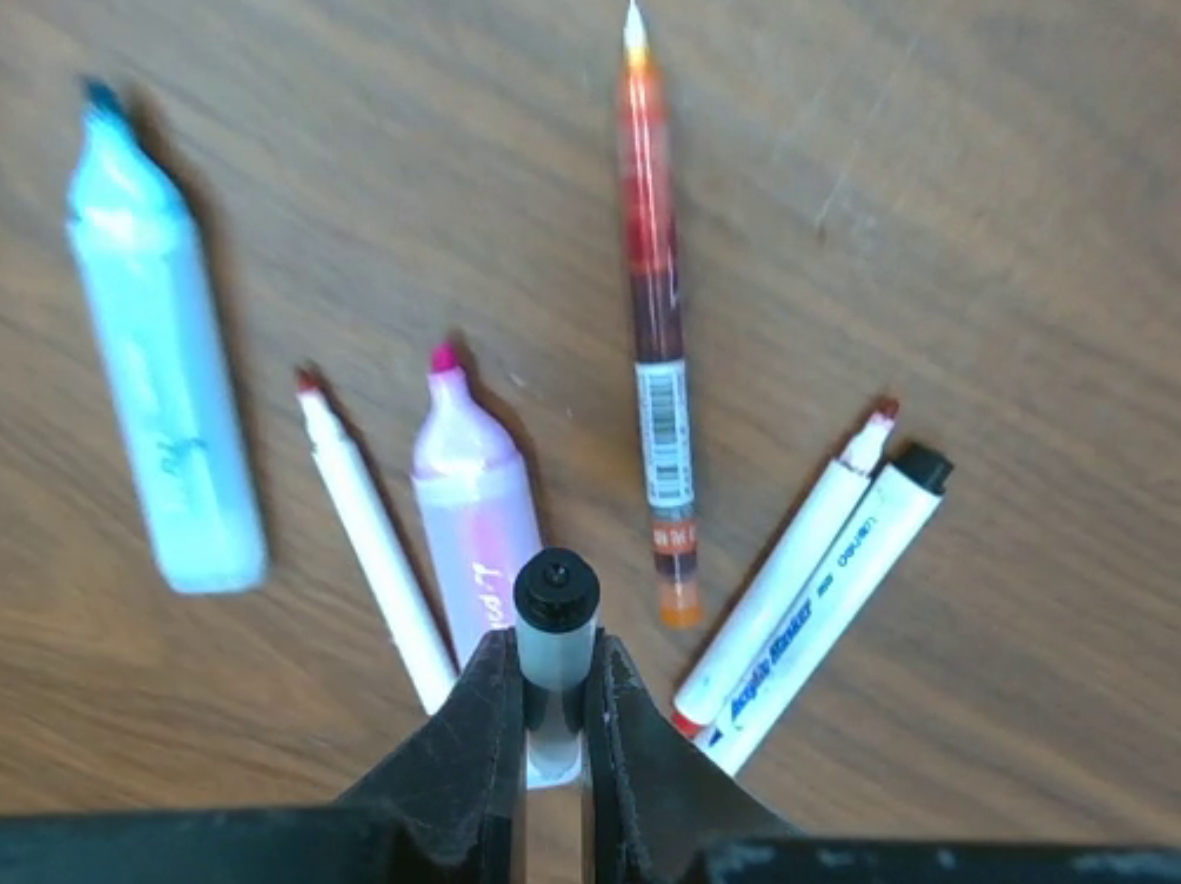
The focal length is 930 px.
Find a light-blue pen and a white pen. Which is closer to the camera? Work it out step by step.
Light-blue pen: pixel (135, 243), depth ≈ 17.4 cm
White pen: pixel (339, 461), depth ≈ 19.6 cm
Comparison: 17.4 < 19.6
Closer: light-blue pen
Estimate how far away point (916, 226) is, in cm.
17.7
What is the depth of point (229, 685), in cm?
22.7
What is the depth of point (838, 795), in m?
0.23
